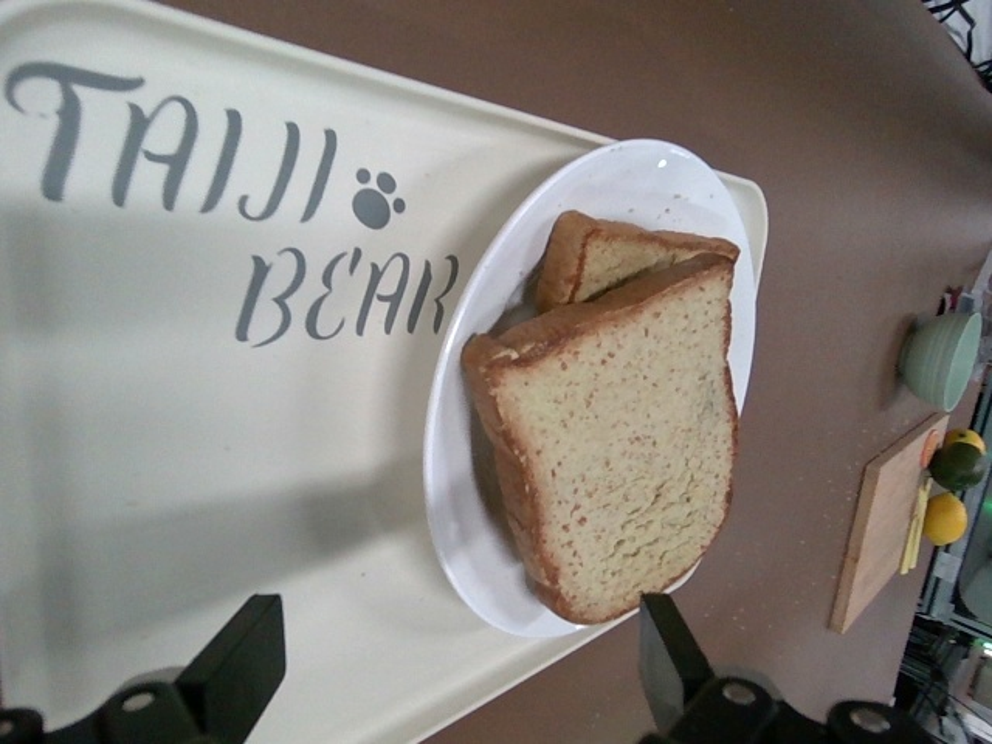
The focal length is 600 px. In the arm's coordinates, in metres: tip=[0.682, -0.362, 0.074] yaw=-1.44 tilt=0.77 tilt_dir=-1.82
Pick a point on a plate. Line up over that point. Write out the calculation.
Plate: pixel (473, 520)
Where the gripper would land: (332, 500)
Offset right in the picture: about 0.047 m
Offset up in the picture: about -0.018 m
Picture right, in the arm's axes = (cos(yaw), sin(yaw)) = (cos(-1.44), sin(-1.44)) = (0.130, -0.991)
Picture up, in the arm's axes = (-sin(yaw), cos(yaw)) = (0.991, 0.130)
Move = offset right * picture right + offset up * picture up = 0.047 * (0.130, -0.991) + (-0.018) * (0.991, 0.130) = (-0.012, -0.049) m
Target = tip + move = (0.682, -0.362) + (-0.012, -0.049) = (0.670, -0.411) m
Length of the move = sqrt((-0.012)^2 + (-0.049)^2) = 0.050 m
Lined up before the move (within 0.02 m)? 0.050 >= 0.02, so no
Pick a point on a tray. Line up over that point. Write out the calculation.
Tray: pixel (157, 436)
Where the gripper would land: (332, 500)
Offset right in the picture: about -0.051 m
Offset up in the picture: about 0.043 m
Picture right, in the arm's axes = (cos(yaw), sin(yaw)) = (cos(-1.44), sin(-1.44)) = (0.130, -0.991)
Picture up, in the arm's axes = (-sin(yaw), cos(yaw)) = (0.991, 0.130)
Move = offset right * picture right + offset up * picture up = -0.051 * (0.130, -0.991) + 0.043 * (0.991, 0.130) = (0.036, 0.056) m
Target = tip + move = (0.682, -0.362) + (0.036, 0.056) = (0.718, -0.306) m
Length of the move = sqrt(0.036^2 + 0.056^2) = 0.067 m
Lined up before the move (within 0.02 m)? 0.067 >= 0.02, so no
